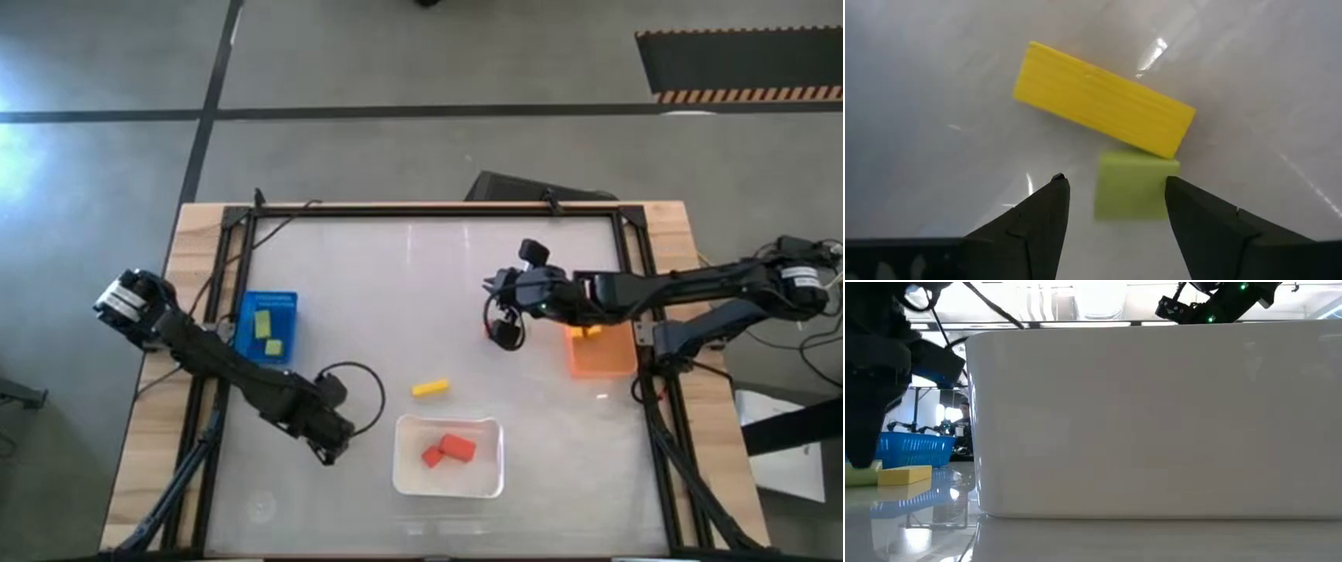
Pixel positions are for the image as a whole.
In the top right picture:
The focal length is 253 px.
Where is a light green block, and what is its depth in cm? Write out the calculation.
Location: (1131, 185)
Endpoints: (1132, 219), (1141, 154)
Span in the image = sqrt((1141 - 1132)^2 + (219 - 154)^2) = 66 px
True span: about 2.9 cm
Distance from the camera = focal length * true span / span in the image = 253 * 2.9 / 66 = 11.1 cm
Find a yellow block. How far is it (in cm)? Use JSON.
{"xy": [1101, 98], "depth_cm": 10.1}
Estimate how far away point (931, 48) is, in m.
0.106
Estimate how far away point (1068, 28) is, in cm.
10.5
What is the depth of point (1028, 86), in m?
0.097
